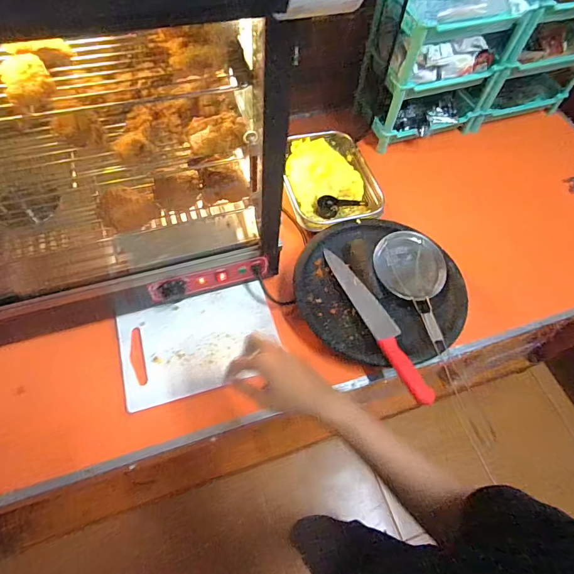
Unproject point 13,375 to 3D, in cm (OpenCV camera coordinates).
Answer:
(-50.1, 16.3, 71.1)

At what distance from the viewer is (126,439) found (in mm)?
751

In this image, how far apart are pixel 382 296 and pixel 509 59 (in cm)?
70.5

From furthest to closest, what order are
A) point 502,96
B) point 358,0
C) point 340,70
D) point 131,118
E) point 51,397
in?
point 502,96 > point 340,70 > point 51,397 > point 131,118 > point 358,0

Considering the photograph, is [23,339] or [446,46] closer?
[23,339]

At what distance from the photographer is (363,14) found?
954 mm

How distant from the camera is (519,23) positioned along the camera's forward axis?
88.0cm

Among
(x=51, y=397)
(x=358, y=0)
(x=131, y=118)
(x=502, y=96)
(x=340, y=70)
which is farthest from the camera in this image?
(x=502, y=96)

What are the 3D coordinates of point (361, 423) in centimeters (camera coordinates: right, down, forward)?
(8.7, 15.9, 45.2)

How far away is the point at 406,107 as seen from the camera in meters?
1.061

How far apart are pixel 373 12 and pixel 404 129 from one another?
0.297m

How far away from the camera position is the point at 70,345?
0.762m

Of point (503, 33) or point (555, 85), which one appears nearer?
point (503, 33)

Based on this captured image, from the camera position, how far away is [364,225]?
86.1cm

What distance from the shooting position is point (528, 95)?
1.174m

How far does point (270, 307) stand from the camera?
0.814 m

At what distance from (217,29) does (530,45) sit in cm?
93.8

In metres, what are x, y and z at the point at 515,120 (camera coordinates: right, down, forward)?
(0.716, -0.520, 1.215)

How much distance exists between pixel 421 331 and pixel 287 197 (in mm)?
423

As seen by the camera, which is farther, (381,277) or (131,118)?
(381,277)

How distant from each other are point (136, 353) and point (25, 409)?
8.40 inches

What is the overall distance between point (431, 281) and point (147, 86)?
633mm

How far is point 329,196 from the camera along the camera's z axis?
0.953m
